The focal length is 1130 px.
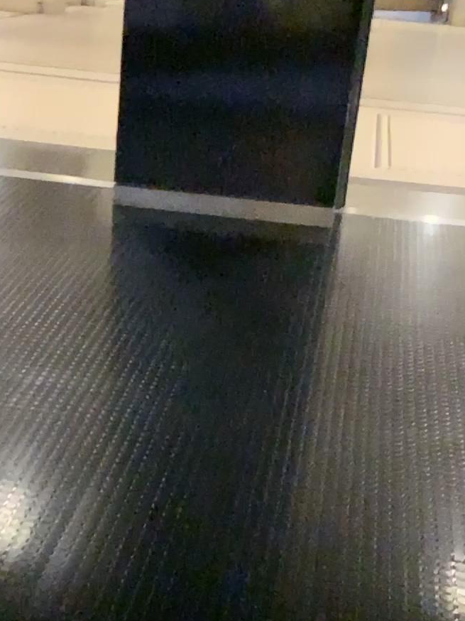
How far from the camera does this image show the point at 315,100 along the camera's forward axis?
498cm

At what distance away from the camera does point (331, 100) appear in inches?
198

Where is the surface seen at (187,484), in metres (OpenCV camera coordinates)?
(-0.12, 0.45, 2.93)

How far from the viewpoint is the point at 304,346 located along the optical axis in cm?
387

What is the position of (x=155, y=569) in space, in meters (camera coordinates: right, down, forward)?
(-0.18, 0.60, 2.56)

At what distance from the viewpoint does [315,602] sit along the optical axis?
249 cm

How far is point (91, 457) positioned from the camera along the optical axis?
3.01 metres

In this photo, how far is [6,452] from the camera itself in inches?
118

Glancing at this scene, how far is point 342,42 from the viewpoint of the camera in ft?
16.3

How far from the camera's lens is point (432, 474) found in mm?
3100

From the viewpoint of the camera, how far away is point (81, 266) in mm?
4431

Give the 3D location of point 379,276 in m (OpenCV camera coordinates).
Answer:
(0.59, -0.13, 4.61)
